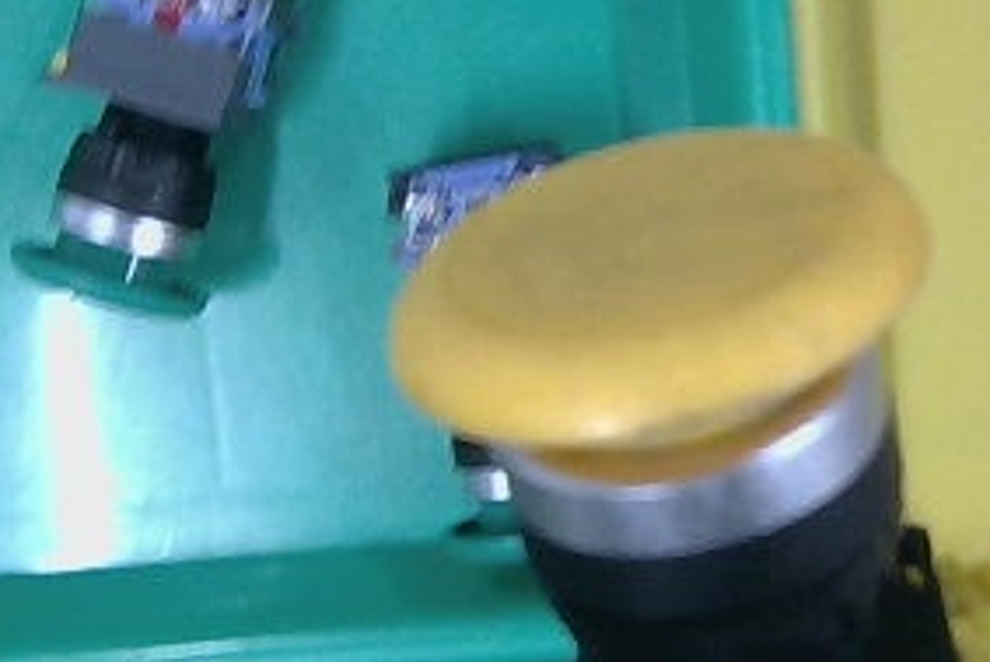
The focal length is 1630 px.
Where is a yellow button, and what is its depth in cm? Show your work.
Pixel: (676, 281)
Endpoints: (392, 360), (921, 227)
Apparent size = √((921 - 392)² + (360 - 227)²) = 545 px
Physical size ≈ 4.0 cm
Depth = focal length · physical size / apparent size = 1630 · 4.0 / 545 = 12.0 cm
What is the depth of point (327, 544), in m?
0.348
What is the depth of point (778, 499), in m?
0.115
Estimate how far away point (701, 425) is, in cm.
11.0
